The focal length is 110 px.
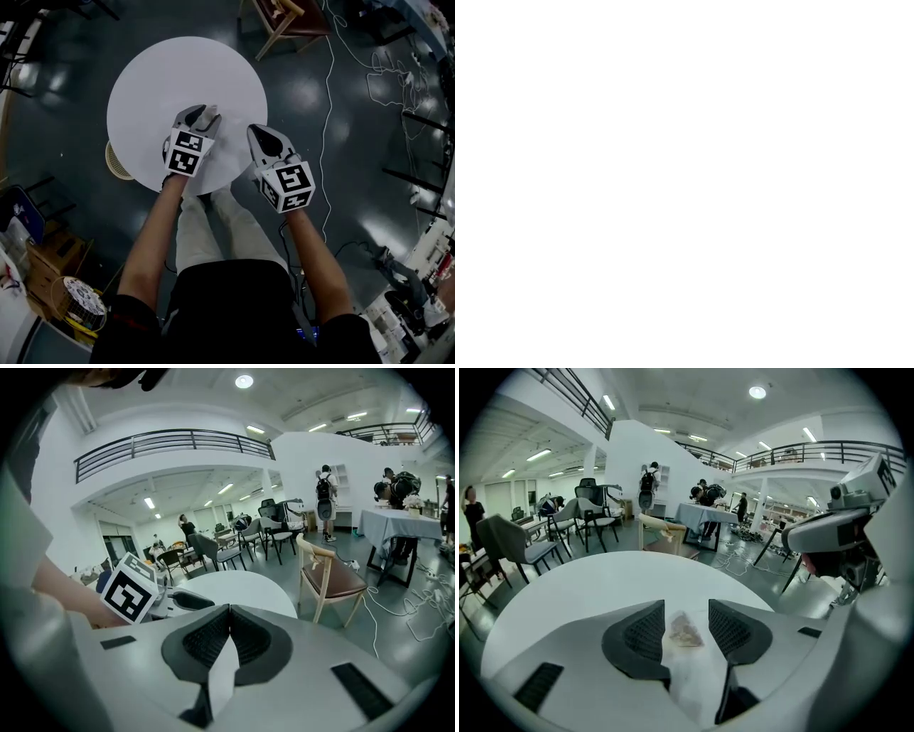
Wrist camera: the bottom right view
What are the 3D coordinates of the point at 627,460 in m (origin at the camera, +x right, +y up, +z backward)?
(-2.012, 3.022, -2.886)

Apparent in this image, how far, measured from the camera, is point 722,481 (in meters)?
5.584

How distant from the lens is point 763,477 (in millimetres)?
3543

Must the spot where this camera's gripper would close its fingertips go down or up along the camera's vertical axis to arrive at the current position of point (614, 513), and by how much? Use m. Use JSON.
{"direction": "up", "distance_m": 0.821}

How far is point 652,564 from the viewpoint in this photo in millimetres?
269

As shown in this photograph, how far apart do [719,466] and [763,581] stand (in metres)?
6.472

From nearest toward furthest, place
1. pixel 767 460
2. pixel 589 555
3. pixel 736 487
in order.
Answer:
pixel 589 555, pixel 767 460, pixel 736 487

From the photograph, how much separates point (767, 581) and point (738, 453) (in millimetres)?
9206

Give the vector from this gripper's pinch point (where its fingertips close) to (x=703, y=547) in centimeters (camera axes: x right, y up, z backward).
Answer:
(34.3, 3.0, -207.1)

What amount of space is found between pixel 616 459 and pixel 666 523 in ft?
14.308

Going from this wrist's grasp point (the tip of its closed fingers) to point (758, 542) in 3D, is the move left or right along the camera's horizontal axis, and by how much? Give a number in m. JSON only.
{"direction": "right", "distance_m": 2.603}

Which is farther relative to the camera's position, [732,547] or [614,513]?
[732,547]

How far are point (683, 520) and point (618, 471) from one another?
133.38 inches

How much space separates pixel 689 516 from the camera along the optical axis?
1673 millimetres

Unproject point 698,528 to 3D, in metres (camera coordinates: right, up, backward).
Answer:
(0.180, 0.250, -1.480)

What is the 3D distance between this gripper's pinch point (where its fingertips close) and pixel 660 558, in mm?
194

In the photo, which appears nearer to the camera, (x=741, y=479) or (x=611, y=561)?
(x=611, y=561)

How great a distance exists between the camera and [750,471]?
4022 mm

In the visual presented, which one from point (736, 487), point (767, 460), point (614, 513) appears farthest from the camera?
point (736, 487)

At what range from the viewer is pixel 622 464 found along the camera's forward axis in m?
2.903

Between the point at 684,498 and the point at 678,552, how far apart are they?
12.594 feet

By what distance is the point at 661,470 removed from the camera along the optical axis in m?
3.263

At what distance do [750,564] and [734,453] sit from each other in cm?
890.9

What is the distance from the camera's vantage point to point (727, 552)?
7.324 feet

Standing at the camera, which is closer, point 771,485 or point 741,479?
point 771,485

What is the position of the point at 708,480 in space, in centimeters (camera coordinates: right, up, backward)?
(94.2, 284.6, -411.6)

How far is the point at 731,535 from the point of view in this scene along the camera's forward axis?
3576 mm
